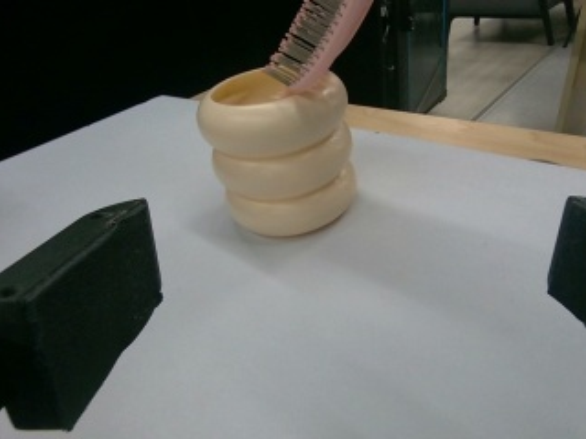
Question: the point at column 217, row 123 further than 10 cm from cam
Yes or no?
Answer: yes

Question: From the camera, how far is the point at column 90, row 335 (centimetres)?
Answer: 7.1 cm.

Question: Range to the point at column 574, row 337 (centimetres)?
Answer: Roughly 18.3 cm from the viewpoint.

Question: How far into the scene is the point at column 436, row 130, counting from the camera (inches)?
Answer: The point at column 436, row 130 sits about 17.0 in away.

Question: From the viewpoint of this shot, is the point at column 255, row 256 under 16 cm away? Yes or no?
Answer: no

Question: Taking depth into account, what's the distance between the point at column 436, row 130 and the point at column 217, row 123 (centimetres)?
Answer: 27.7 cm

